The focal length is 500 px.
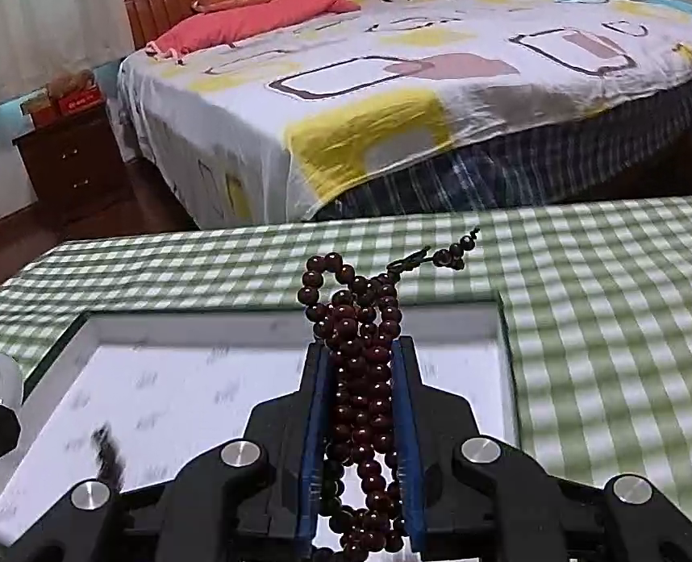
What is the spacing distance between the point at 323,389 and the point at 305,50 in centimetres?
108.2

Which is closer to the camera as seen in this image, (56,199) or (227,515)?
(227,515)

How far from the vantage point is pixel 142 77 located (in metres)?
1.587

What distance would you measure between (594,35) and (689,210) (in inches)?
28.22

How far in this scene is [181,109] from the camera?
0.995 m

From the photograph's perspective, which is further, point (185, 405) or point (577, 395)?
point (185, 405)

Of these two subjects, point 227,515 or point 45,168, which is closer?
point 227,515

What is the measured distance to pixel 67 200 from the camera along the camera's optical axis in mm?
1985

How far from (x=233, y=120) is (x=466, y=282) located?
1.429 ft

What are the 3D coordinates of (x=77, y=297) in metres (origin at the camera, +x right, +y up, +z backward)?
(-0.304, -0.025, -0.504)

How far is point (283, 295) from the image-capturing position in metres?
0.425

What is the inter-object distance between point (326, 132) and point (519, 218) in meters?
0.240

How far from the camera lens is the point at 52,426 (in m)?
0.314

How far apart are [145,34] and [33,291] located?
206.5cm

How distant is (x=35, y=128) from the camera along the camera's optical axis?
1840mm

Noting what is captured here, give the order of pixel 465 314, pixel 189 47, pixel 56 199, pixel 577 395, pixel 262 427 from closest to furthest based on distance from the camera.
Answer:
pixel 262 427
pixel 577 395
pixel 465 314
pixel 189 47
pixel 56 199

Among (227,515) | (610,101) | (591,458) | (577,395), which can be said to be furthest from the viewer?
(610,101)

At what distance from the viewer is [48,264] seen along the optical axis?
1.949 feet

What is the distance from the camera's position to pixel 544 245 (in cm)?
41.4

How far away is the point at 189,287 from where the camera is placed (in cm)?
47.6

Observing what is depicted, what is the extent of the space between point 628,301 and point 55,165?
2.230 meters

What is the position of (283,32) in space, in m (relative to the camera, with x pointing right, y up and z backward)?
(-0.243, 0.931, -1.694)

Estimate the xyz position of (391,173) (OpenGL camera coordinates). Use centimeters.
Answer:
(5.5, 13.0, -59.3)
